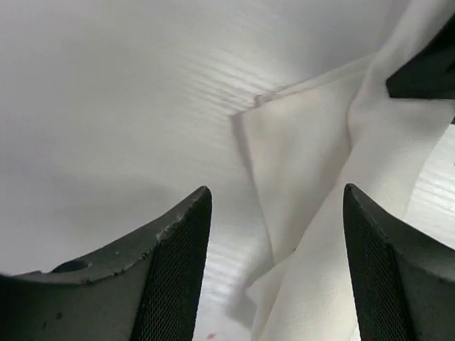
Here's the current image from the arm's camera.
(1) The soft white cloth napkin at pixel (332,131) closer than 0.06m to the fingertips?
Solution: no
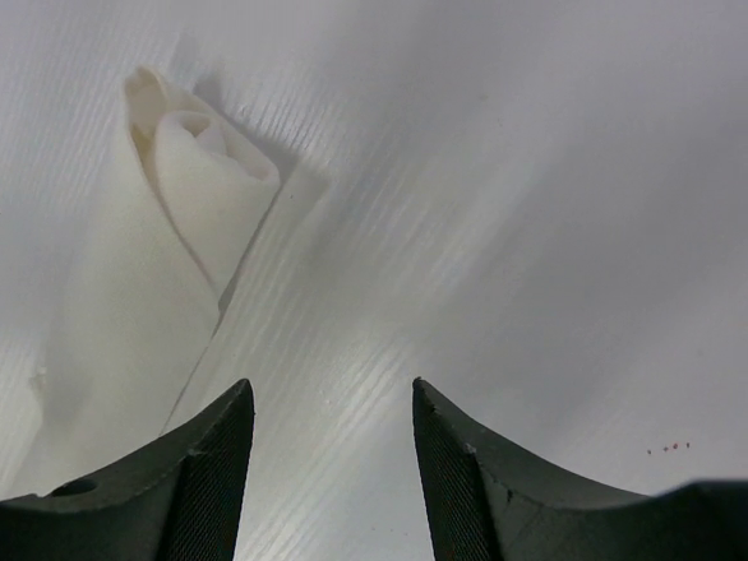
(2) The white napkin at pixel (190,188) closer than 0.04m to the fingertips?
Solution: no
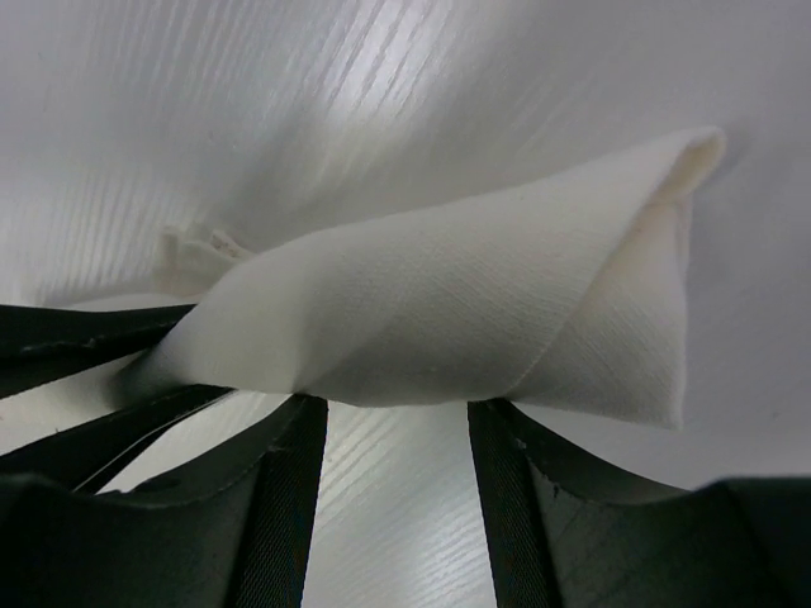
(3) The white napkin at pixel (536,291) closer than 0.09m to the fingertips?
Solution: yes
